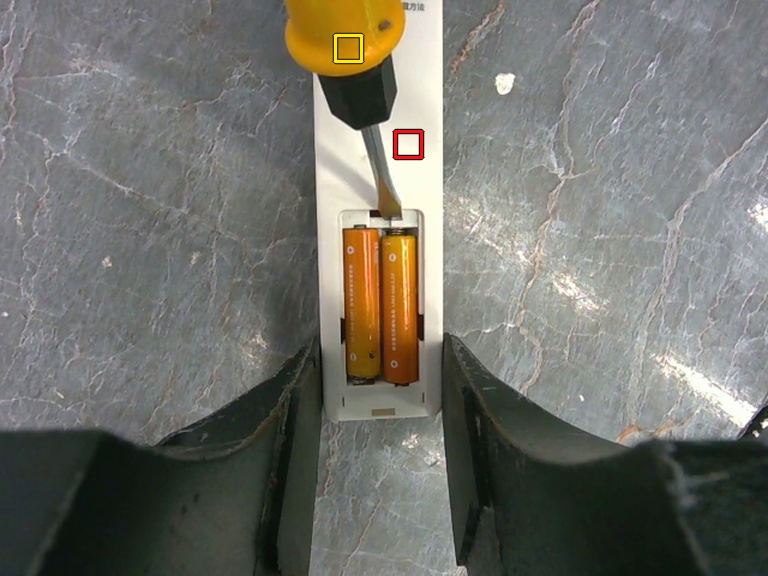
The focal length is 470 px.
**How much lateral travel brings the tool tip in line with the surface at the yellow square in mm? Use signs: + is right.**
-4

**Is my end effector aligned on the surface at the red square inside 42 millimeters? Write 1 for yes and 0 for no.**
0

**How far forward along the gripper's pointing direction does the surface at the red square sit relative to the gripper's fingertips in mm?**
31

